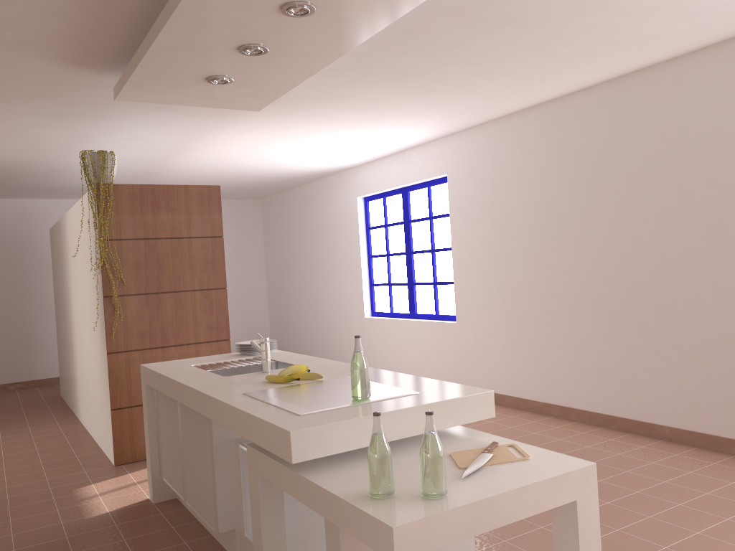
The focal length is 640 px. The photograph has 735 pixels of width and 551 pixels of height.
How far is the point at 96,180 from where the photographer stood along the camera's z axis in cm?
444

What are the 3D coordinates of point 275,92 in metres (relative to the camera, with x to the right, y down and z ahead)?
(-0.54, -1.09, 3.77)

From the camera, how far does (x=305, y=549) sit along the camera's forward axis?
2.23m

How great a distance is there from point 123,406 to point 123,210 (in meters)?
1.40

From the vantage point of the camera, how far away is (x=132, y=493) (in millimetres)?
3879

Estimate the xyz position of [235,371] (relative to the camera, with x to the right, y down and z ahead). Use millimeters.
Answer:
(-715, 524, 3456)

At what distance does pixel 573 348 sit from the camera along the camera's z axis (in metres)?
4.91

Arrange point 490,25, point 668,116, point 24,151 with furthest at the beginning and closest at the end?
point 24,151 → point 668,116 → point 490,25

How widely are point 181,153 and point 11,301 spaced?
394 cm

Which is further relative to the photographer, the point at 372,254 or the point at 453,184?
the point at 372,254

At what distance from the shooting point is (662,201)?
13.8 feet

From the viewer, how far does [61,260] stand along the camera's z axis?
22.0 feet

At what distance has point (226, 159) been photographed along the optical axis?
6.55 meters

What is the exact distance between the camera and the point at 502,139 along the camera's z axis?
17.8 feet

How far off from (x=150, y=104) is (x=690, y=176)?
359 centimetres

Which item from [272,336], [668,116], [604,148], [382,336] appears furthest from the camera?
[272,336]

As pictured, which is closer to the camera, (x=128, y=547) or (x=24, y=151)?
(x=128, y=547)

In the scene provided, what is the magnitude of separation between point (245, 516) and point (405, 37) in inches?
99.0

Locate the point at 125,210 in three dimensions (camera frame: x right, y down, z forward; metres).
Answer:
(-1.74, -0.47, 4.57)

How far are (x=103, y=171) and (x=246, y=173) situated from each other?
309 cm

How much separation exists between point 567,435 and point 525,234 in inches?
65.0

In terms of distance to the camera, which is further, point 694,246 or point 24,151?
point 24,151

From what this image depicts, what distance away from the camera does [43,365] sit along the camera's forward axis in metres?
8.48
